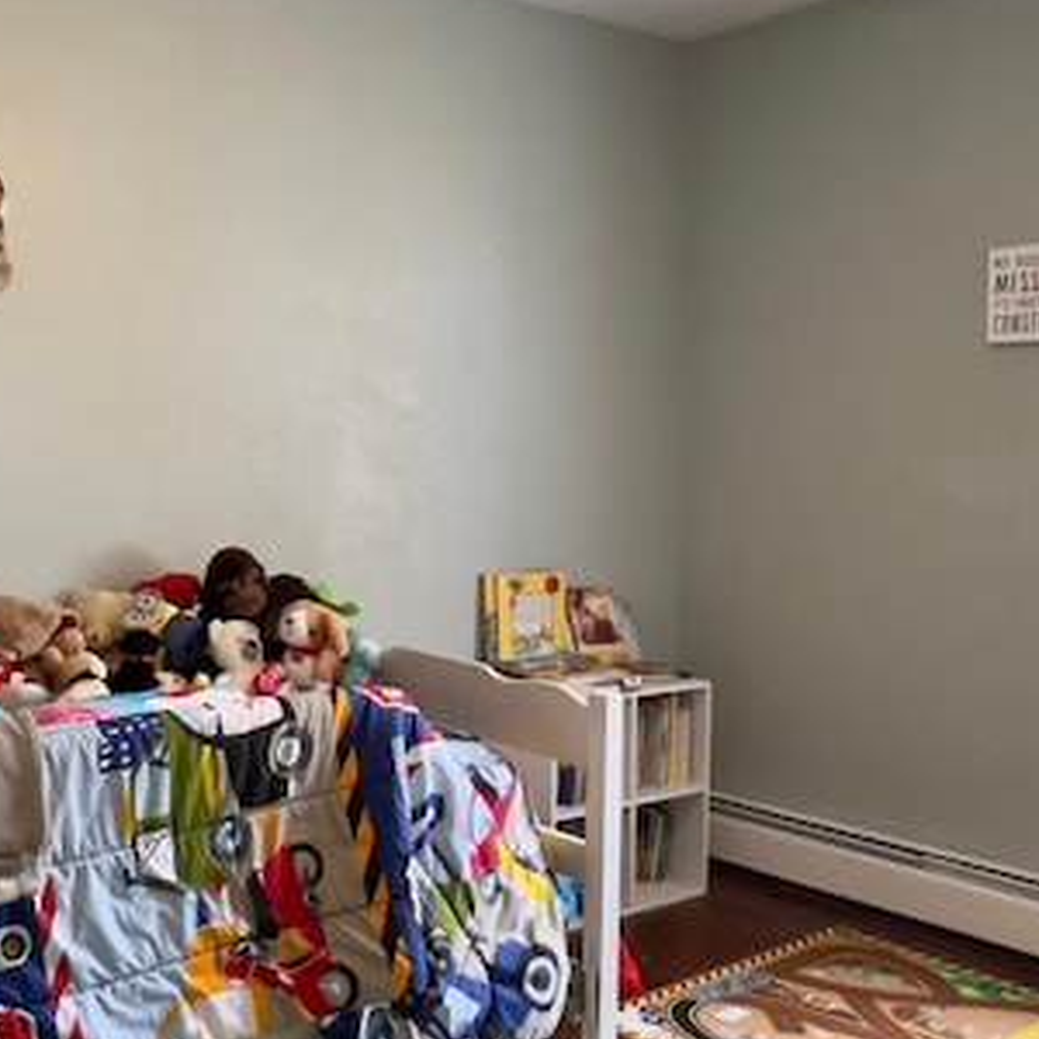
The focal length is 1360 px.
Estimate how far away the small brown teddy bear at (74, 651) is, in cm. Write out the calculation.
Edges: (67, 611), (67, 701)
True size ≈ 17.7 cm
Size in pixels = 701 − 611 = 90 px
Distance from the camera = focal length × true size / size in pixels = 1360 × 17.7 / 90 = 267.5 cm
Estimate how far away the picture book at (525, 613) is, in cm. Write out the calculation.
Edges: (529, 569), (529, 669)
True size ≈ 26.9 cm
Size in pixels = 669 − 569 = 100 px
Distance from the camera = focal length × true size / size in pixels = 1360 × 26.9 / 100 = 365.8 cm
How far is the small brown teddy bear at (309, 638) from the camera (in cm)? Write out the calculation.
Edges: (314, 599), (314, 687)
True size ≈ 18.5 cm
Size in pixels = 687 − 599 = 88 px
Distance from the camera = focal length × true size / size in pixels = 1360 × 18.5 / 88 = 285.9 cm
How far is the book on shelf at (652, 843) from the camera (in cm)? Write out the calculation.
Edges: (652, 804), (647, 883)
True size ≈ 21.1 cm
Size in pixels = √((652 − 647)² + (883 − 804)²) = 79 px
Distance from the camera = focal length × true size / size in pixels = 1360 × 21.1 / 79 = 363.2 cm
